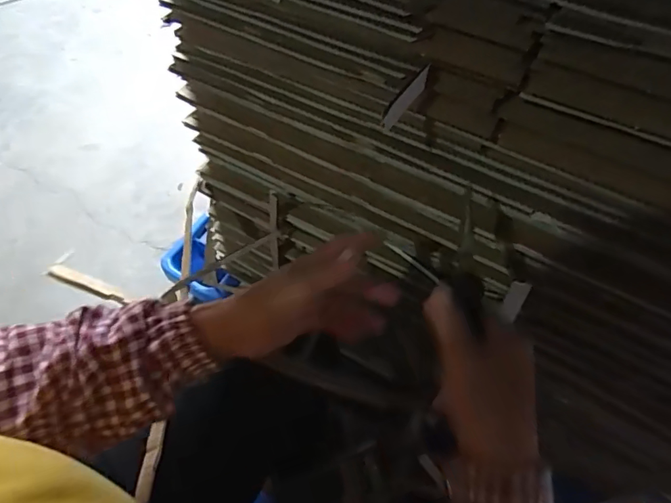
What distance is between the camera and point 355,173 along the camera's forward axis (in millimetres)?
478

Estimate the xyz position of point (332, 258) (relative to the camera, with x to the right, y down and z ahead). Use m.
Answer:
(-0.002, 0.005, 0.360)

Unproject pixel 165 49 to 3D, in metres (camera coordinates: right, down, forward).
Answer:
(-0.524, -0.622, 1.426)

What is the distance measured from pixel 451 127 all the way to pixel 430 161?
0.125 feet

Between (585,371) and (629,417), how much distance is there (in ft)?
0.252

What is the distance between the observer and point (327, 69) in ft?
1.358

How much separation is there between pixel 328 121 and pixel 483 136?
0.486ft

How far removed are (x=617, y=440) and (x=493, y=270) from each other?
297mm

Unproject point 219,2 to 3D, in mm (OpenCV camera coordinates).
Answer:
(-107, -230, 425)

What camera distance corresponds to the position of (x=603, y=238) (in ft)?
1.276

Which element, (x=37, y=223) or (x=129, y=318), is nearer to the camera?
(x=129, y=318)

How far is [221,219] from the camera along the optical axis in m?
0.709

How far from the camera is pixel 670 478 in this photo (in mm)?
564

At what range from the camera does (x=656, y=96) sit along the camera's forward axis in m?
0.312

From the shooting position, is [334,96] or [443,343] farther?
[334,96]

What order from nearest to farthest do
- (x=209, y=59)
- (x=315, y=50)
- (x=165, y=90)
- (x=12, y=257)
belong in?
(x=315, y=50)
(x=209, y=59)
(x=12, y=257)
(x=165, y=90)

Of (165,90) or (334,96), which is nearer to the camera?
(334,96)

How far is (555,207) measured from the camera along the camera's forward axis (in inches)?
15.45

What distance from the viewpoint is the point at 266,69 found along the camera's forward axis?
0.449m

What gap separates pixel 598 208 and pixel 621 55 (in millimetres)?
120

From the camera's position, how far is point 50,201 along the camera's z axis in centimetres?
111.4

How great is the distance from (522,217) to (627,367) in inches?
8.77

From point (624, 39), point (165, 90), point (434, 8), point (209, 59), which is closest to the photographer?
point (624, 39)
